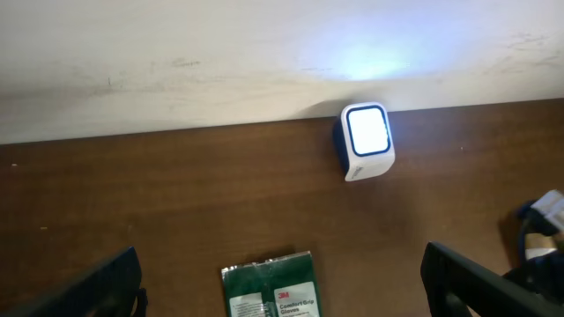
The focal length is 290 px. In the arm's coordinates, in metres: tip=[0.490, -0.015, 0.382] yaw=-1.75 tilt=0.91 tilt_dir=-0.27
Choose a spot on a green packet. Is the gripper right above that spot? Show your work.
Green packet: pixel (270, 287)
Going straight down, the gripper lands at: (252, 288)
Gap right in the image ≈ 0.029 m
Gap up in the image ≈ 0.002 m
Image right, in the arm's axes = (cos(yaw), sin(yaw)) = (cos(-1.75), sin(-1.75)) = (-0.178, -0.984)
Image up, in the arm's axes = (-sin(yaw), cos(yaw)) = (0.984, -0.178)
Move = gap right × image right + gap up × image up = 0.029 × (-0.178, -0.984) + 0.002 × (0.984, -0.178) = (-0.003, -0.029) m
Goal = tip + move = (0.490, -0.015) + (-0.003, -0.029) = (0.487, -0.044) m
Length of the move = √((-0.003)² + (-0.029)²) = 0.029 m
Lined up (within 0.02 m)? 0.029 ≥ 0.02, so no
